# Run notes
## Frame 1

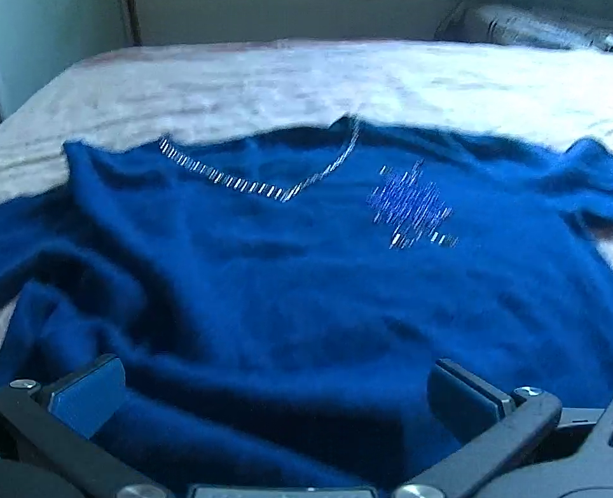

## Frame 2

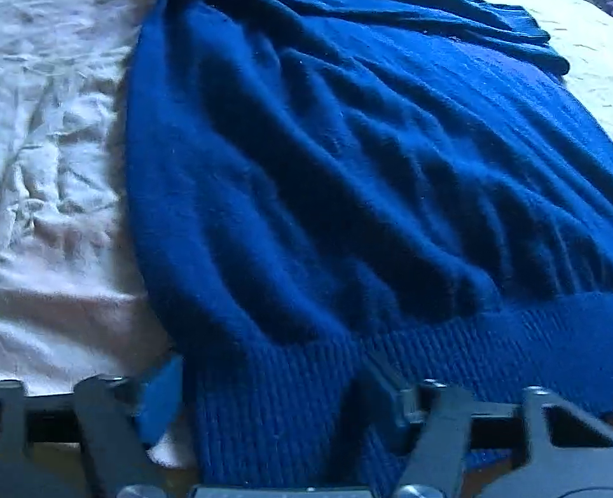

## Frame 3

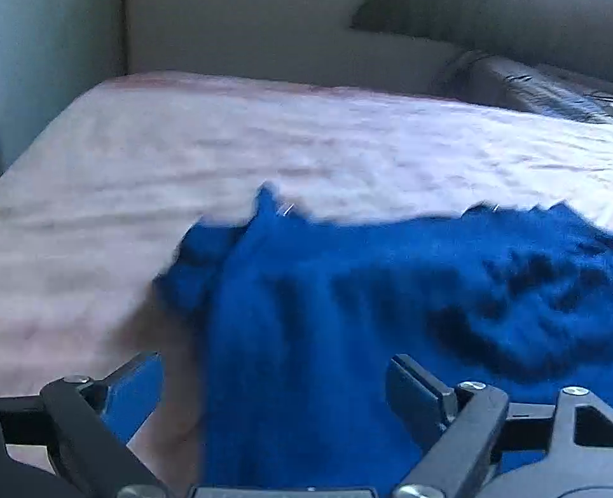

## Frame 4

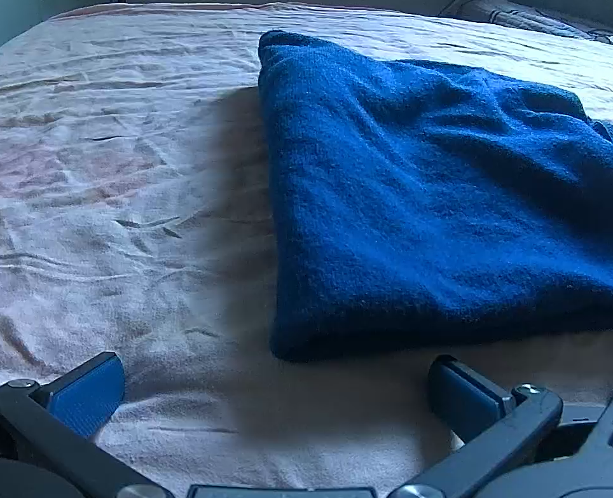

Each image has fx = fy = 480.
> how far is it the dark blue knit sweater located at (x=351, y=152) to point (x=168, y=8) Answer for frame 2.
18.3 cm.
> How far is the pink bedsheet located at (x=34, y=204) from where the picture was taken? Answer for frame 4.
20.4 cm.
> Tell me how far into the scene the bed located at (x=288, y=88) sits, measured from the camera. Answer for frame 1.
54.1 cm.
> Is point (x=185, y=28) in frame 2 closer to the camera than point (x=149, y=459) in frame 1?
No.
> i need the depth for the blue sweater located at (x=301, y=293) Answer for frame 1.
27.3 cm.
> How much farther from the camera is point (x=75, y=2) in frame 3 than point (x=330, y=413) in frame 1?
77.3 cm.
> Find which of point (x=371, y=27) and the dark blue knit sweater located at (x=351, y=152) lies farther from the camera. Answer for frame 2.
Point (x=371, y=27).
